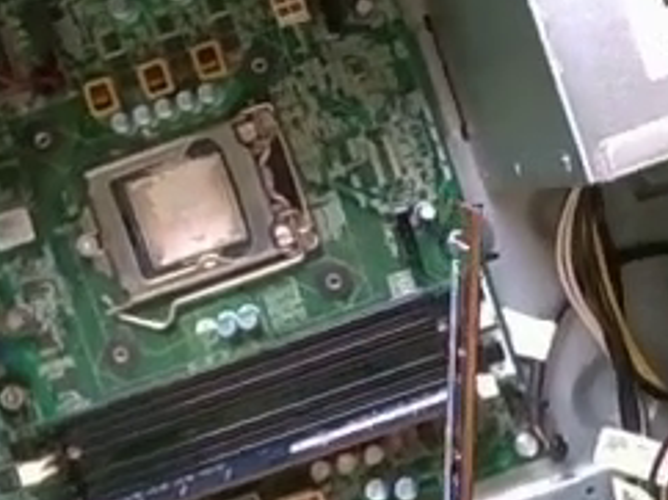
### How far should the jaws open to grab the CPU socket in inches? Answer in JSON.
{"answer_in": 2.0}

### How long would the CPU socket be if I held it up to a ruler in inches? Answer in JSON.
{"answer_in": 2.8}

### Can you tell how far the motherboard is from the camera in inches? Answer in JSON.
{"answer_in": 14.2}

